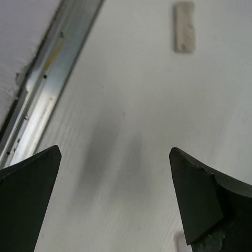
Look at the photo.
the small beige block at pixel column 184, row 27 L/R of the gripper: Right
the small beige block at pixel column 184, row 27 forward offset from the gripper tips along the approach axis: 15.6 cm
